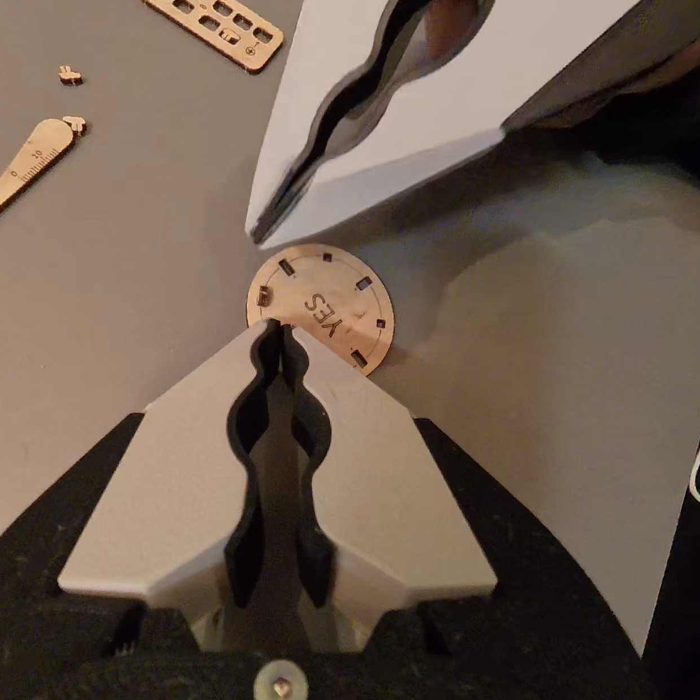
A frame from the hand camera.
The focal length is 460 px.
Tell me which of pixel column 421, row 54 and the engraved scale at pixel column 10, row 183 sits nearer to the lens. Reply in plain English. Between pixel column 421, row 54 and the engraved scale at pixel column 10, row 183, the one closer to the camera is the engraved scale at pixel column 10, row 183.
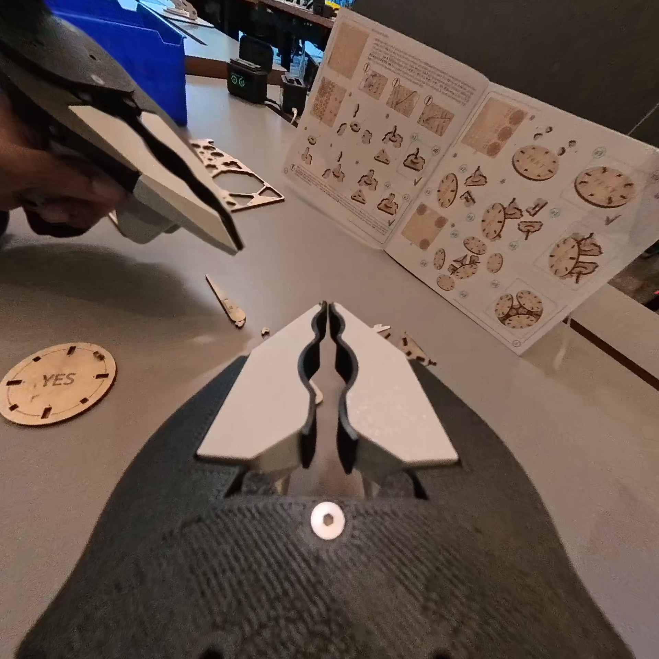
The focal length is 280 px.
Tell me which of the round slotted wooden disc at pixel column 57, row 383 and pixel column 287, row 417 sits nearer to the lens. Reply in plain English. Between the round slotted wooden disc at pixel column 57, row 383 and pixel column 287, row 417, the one closer to the camera is pixel column 287, row 417.
